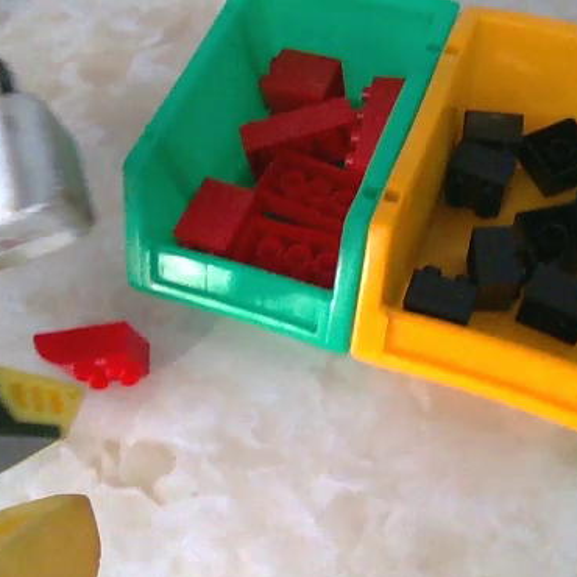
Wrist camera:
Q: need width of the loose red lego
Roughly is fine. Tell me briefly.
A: Around 3 centimeters across.
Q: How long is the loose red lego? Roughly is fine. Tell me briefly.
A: Around 5 centimeters, longest side.
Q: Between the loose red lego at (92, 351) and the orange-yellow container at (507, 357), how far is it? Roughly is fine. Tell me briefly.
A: Just about 19 centimeters.
